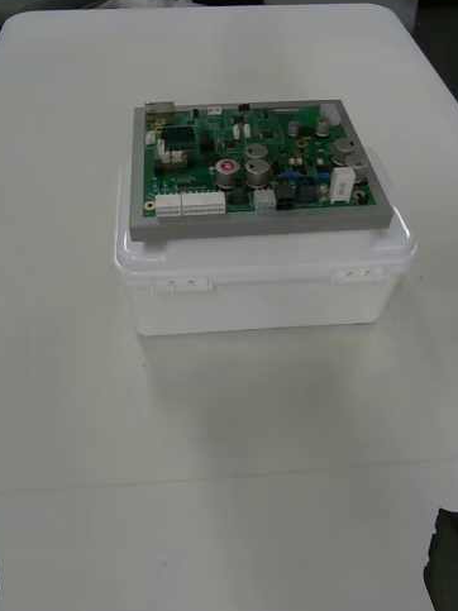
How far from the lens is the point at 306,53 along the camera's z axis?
84.9 centimetres

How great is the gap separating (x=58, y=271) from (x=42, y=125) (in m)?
0.289

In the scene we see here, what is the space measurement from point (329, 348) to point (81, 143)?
44.3 cm

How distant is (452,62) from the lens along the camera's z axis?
2.276m

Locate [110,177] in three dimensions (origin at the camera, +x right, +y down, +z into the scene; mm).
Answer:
(-150, -163, 628)

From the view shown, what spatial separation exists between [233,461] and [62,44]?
0.792 m

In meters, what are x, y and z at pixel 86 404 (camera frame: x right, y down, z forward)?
(-0.125, 0.087, 0.433)

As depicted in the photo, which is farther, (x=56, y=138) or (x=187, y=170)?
(x=56, y=138)

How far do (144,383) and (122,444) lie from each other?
0.059 m

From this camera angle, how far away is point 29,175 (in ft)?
2.060

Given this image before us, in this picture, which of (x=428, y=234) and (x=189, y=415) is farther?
(x=428, y=234)

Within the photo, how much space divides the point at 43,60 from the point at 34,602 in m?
0.803

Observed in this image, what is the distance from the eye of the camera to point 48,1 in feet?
5.220

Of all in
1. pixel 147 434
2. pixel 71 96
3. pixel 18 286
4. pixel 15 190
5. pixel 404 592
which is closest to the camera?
pixel 404 592

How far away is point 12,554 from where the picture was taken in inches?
14.06

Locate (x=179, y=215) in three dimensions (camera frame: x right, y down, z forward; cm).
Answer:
(-3.6, -6.5, 35.8)

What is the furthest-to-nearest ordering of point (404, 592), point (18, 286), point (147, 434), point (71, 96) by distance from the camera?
point (71, 96), point (18, 286), point (147, 434), point (404, 592)

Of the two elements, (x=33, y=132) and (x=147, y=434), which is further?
(x=33, y=132)

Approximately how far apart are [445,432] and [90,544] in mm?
301

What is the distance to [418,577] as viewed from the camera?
354 millimetres

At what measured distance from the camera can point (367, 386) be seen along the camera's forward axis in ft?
1.475

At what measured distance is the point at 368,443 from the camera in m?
0.416

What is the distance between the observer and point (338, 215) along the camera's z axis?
1.189 feet
